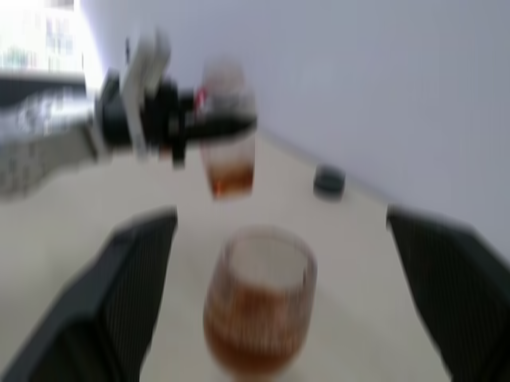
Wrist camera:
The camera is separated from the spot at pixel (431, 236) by 7.9 cm.
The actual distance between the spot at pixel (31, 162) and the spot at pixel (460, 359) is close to 31.3 cm.
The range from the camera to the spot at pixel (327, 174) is 65.9 cm.
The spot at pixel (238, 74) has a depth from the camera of 29.2 cm.
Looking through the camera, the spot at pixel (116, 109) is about 27.4 cm away.
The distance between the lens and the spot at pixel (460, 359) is 6.9 cm.
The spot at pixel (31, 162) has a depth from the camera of 26.5 cm.
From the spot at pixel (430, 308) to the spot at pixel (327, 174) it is 59.5 cm.
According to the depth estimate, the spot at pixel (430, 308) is 7.9 cm from the camera.
